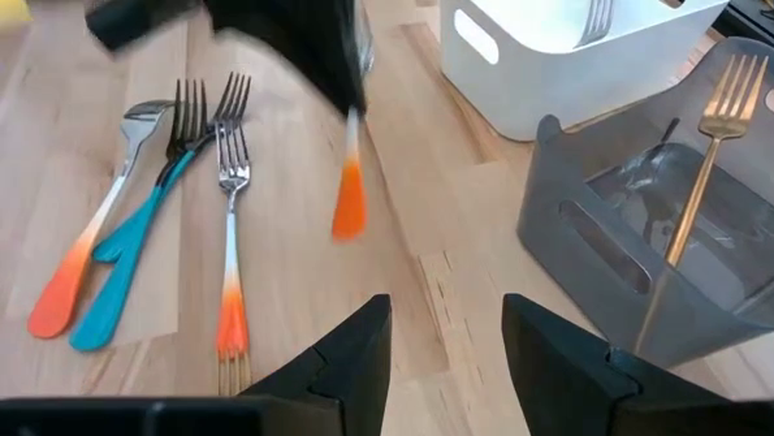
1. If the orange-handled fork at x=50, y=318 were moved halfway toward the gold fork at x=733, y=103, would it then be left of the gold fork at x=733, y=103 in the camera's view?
yes
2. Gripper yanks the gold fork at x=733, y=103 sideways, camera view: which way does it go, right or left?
left
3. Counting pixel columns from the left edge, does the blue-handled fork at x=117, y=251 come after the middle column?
no
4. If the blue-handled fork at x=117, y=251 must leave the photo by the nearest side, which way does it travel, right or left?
left
